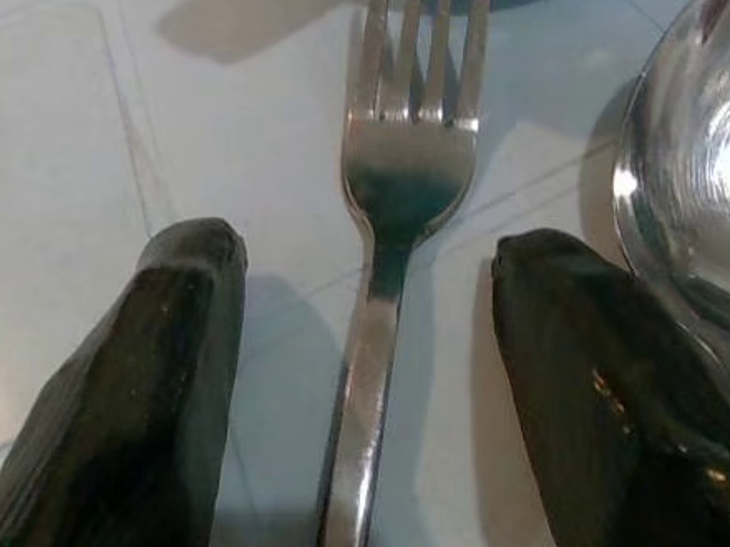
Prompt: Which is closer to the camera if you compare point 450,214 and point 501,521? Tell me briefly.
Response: Point 501,521 is in front.

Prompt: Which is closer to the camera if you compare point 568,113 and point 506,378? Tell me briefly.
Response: Point 506,378 is in front.

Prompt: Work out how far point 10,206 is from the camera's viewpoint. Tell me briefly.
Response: Roughly 118 mm from the viewpoint.

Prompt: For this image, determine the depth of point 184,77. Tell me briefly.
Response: Its depth is about 134 mm.

